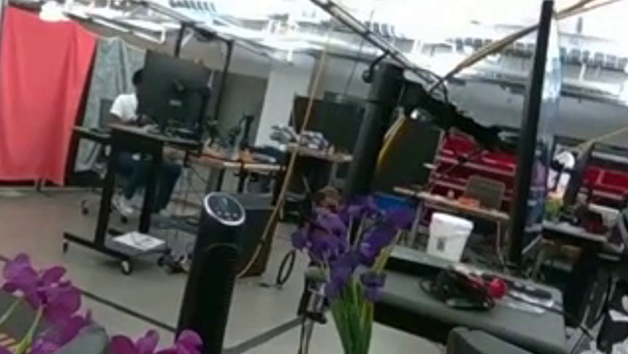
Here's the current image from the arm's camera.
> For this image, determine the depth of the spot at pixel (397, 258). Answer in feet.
4
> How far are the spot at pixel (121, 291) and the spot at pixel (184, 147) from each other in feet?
4
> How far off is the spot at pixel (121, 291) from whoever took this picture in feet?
12
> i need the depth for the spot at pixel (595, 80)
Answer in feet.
17
